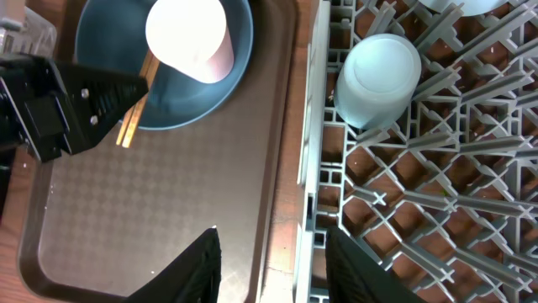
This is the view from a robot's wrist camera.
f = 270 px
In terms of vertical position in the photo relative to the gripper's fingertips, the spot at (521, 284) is further down.
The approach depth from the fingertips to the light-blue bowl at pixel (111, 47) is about 28.3 cm.
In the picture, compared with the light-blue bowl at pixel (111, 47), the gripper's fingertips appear lower.
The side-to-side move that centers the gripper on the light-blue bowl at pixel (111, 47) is 19.3 cm to the left.
